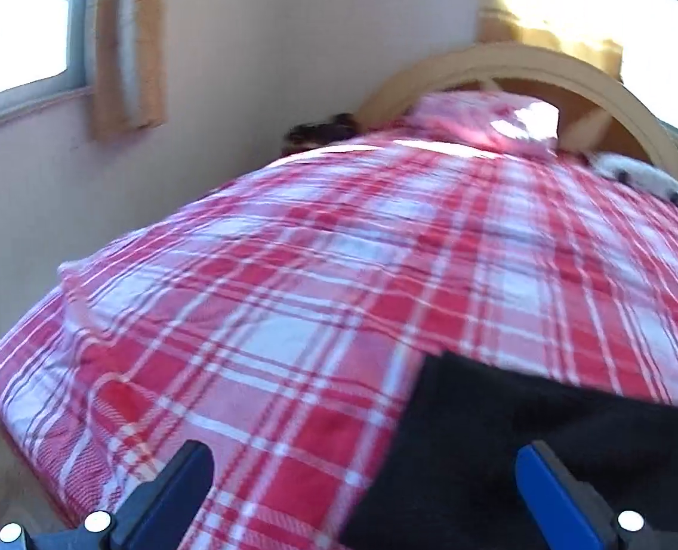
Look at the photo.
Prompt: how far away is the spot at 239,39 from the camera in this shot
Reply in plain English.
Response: Relative to the camera, the spot at 239,39 sits at a depth of 136.9 centimetres.

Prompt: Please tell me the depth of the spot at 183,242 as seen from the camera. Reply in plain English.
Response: The camera sees the spot at 183,242 at a depth of 36.5 centimetres.

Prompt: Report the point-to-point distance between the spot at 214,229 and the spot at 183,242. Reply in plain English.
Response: The vector from the spot at 214,229 to the spot at 183,242 has a length of 4.0 centimetres.

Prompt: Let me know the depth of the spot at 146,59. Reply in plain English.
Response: The z-distance from the camera to the spot at 146,59 is 84.9 centimetres.

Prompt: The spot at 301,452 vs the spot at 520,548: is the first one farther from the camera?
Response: Yes

